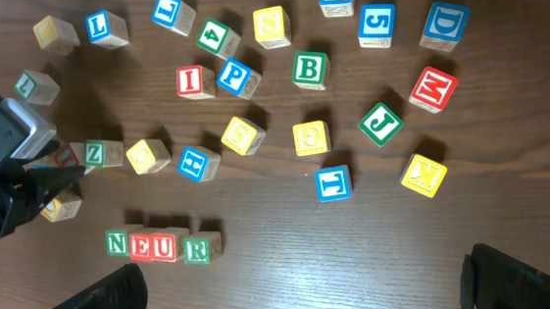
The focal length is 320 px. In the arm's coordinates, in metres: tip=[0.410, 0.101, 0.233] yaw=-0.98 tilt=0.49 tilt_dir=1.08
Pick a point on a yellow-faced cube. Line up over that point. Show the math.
Yellow-faced cube: pixel (311, 132)
Where the gripper would land: (354, 198)
Offset right in the image ≈ -0.038 m
Offset up in the image ≈ 0.065 m
Image right, in the arm's axes = (cos(yaw), sin(yaw)) = (cos(-0.98), sin(-0.98)) = (0.557, -0.830)
Image up, in the arm's axes = (-sin(yaw), cos(yaw)) = (0.830, 0.557)
Move = offset right × image right + offset up × image up = -0.038 × (0.557, -0.830) + 0.065 × (0.830, 0.557) = (0.033, 0.068) m
Target = tip + move = (0.410, 0.101) + (0.033, 0.068) = (0.443, 0.169) m
Distance to move = √(0.033² + 0.068²) = 0.076 m
Lined up already (within 0.02 m)? 0.076 ≥ 0.02, so no
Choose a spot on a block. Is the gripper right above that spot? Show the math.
Block: pixel (437, 83)
Where the gripper would land: (354, 198)
Offset right in the image ≈ 0.074 m
Offset up in the image ≈ 0.105 m
Image right, in the arm's axes = (cos(yaw), sin(yaw)) = (cos(-0.98), sin(-0.98)) = (0.557, -0.830)
Image up, in the arm's axes = (-sin(yaw), cos(yaw)) = (0.830, 0.557)
Move = offset right × image right + offset up × image up = 0.074 × (0.557, -0.830) + 0.105 × (0.830, 0.557) = (0.128, -0.003) m
Target = tip + move = (0.410, 0.101) + (0.128, -0.003) = (0.538, 0.098) m
Distance to move = √(0.128² + (-0.003)²) = 0.128 m
Lined up (within 0.02 m)? 0.128 ≥ 0.02, so no
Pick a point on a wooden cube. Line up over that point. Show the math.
Wooden cube: pixel (56, 33)
Where the gripper would land: (354, 198)
Offset right in the image ≈ -0.347 m
Offset up in the image ≈ 0.190 m
Image right, in the arm's axes = (cos(yaw), sin(yaw)) = (cos(-0.98), sin(-0.98)) = (0.557, -0.830)
Image up, in the arm's axes = (-sin(yaw), cos(yaw)) = (0.830, 0.557)
Move = offset right × image right + offset up × image up = -0.347 × (0.557, -0.830) + 0.190 × (0.830, 0.557) = (-0.036, 0.394) m
Target = tip + move = (0.410, 0.101) + (-0.036, 0.394) = (0.374, 0.495) m
Distance to move = √((-0.036)² + 0.394²) = 0.396 m
Lined up already (within 0.02 m)? 0.396 ≥ 0.02, so no
